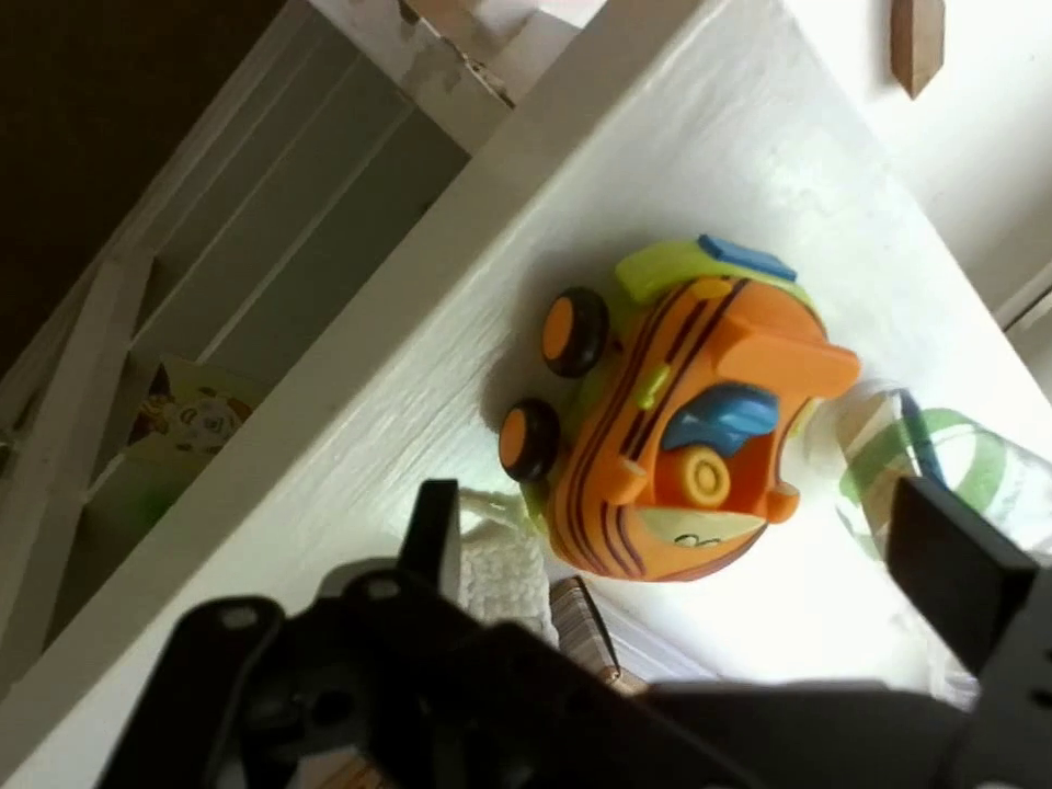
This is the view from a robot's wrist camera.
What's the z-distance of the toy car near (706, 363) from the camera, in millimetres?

236 mm

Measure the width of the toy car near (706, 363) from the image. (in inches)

3.4 in

